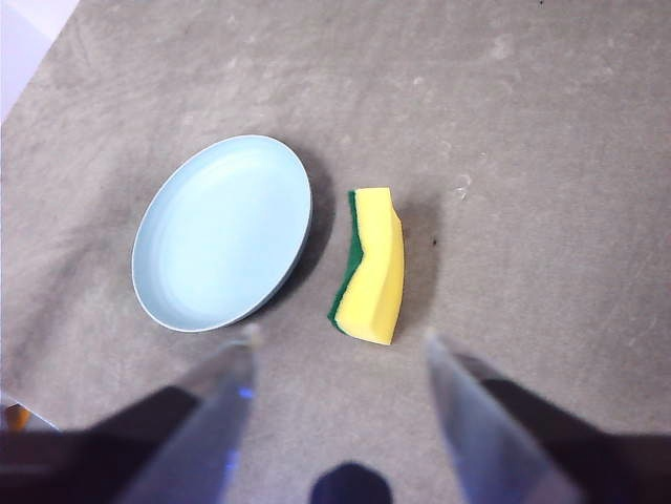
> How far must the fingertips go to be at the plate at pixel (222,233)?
14.0 in
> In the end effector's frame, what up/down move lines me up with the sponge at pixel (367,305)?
Down by 2.8 in
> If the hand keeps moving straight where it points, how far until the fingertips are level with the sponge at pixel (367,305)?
6.2 in
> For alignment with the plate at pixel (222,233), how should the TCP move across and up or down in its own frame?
Left by 4.7 in; down by 3.2 in
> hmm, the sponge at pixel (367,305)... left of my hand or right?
Right
